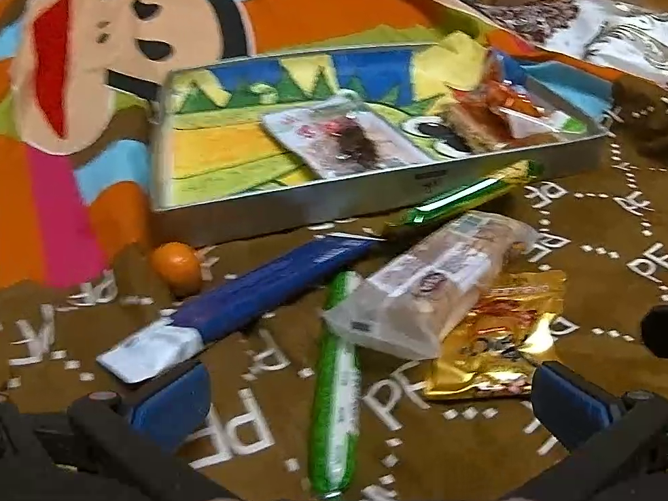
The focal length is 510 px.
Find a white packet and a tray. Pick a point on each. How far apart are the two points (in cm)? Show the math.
White packet: at (403, 313), depth ~ 20.1 cm
Tray: at (199, 128), depth ~ 42.8 cm
Offset in the image plane ~ 21.3 cm
Depth offset = 42.8 - 20.1 = 22.7 cm
Total distance = sqrt(offset in the image plane**2 + depth offset**2) = sqrt(21.3**2 + 22.7**2) = 31.1 cm
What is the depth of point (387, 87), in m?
0.506
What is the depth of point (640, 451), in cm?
7.1
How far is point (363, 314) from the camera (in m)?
0.205
